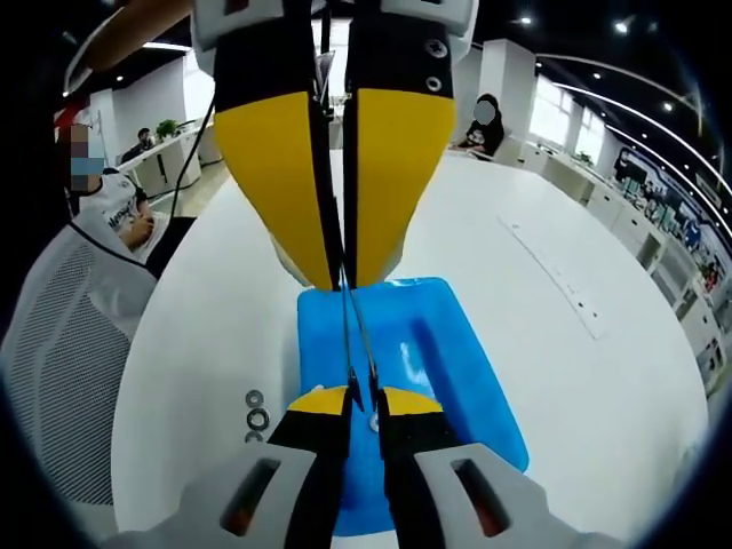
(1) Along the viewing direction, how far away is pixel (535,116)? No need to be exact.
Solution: 286 cm.
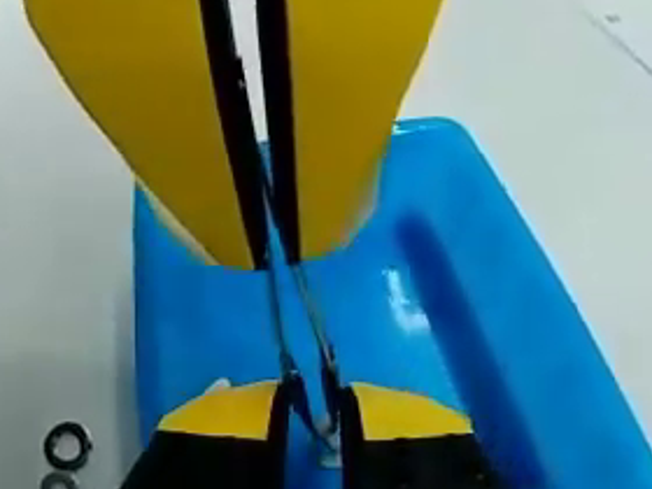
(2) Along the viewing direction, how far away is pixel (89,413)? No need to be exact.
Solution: 16 cm.
